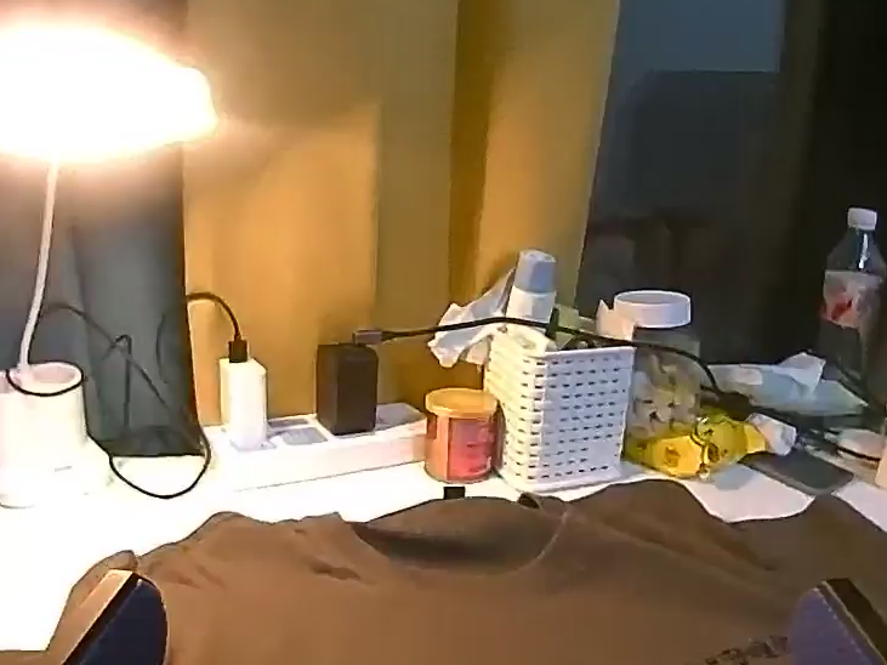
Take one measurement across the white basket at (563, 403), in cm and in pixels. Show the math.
True span ≈ 10.0 cm
Edge pixels: (501, 407), (625, 422)
Apparent span = √((625 − 501)² + (422 − 407)²) = 125 px
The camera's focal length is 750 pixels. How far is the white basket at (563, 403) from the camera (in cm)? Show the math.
Depth = focal length × true span ÷ apparent span = 750 × 10.0 ÷ 125 = 60.0 cm
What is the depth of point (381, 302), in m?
0.61
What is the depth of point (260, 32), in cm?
47.5
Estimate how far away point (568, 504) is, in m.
0.52
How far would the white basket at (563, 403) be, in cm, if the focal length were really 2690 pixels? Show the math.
Depth = focal length × true span ÷ apparent span = 2690 × 10.0 ÷ 125 = 215.2 cm
